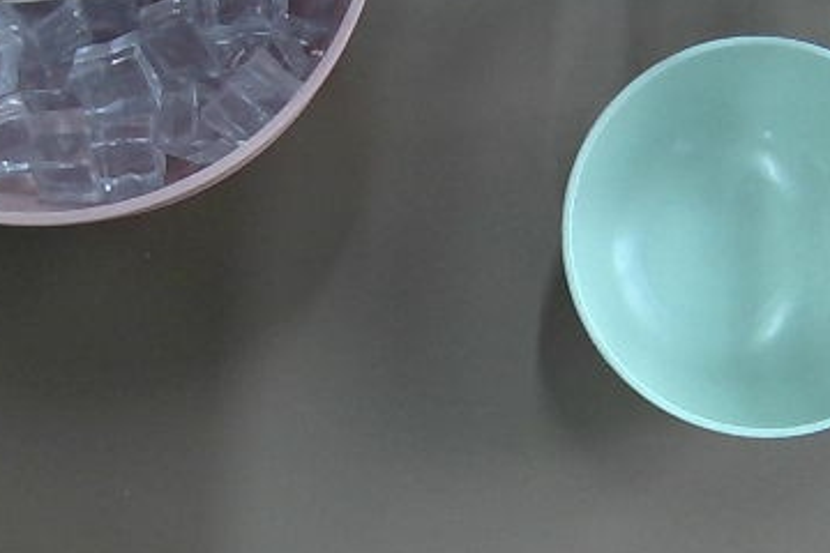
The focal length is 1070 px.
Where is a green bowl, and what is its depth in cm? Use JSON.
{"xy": [759, 208], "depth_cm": 40.3}
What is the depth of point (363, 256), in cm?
40.0
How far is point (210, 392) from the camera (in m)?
0.393
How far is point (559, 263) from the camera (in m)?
0.405
